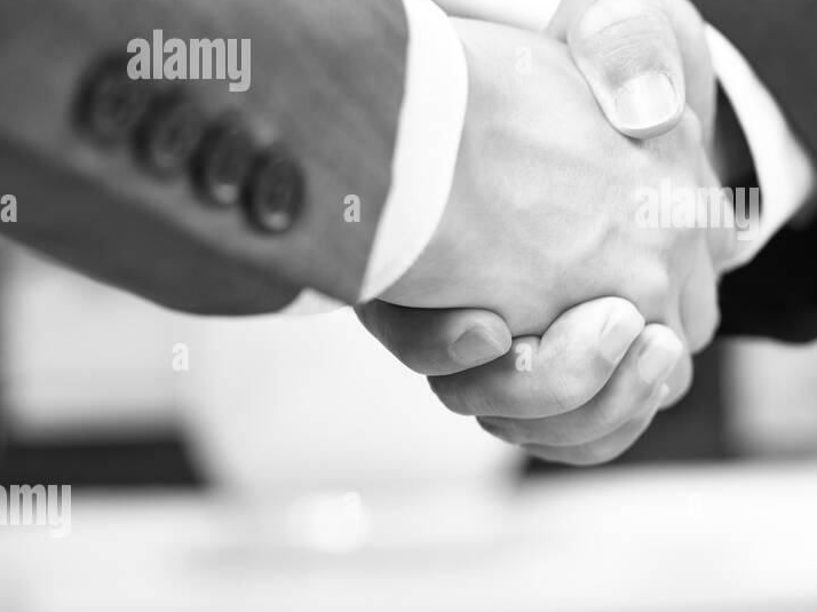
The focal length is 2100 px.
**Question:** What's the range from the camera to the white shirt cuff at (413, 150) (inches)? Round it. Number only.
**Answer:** 17

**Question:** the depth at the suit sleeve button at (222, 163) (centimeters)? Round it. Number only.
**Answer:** 40

